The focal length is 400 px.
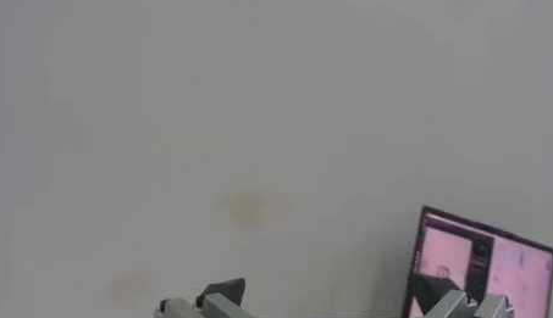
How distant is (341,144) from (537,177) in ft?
1.58

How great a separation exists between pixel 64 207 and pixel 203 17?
40.8 centimetres

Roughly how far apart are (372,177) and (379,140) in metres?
0.08

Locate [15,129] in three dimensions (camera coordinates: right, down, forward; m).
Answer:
(-0.416, -0.045, 0.682)

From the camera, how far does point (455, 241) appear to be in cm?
73.5

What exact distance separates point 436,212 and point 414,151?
0.472 feet

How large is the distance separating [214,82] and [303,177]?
23.8 centimetres

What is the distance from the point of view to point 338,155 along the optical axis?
784mm

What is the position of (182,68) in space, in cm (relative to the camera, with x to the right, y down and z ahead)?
(-16.5, -15.9, 74.6)

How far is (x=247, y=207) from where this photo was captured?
740 millimetres

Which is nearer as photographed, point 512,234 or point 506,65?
point 512,234

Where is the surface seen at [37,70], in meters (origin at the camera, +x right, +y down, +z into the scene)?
(-0.388, -0.143, 0.700)

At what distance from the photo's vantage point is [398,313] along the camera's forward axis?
77.2cm

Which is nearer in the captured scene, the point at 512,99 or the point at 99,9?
the point at 99,9

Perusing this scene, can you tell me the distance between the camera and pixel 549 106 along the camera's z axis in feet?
2.93

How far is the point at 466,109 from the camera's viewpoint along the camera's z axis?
0.85 meters

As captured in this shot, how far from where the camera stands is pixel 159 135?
28.60 inches

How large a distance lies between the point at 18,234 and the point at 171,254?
9.23 inches

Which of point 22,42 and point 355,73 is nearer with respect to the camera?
point 22,42

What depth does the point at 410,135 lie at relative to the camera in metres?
0.82

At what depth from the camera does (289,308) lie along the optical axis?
0.73 metres
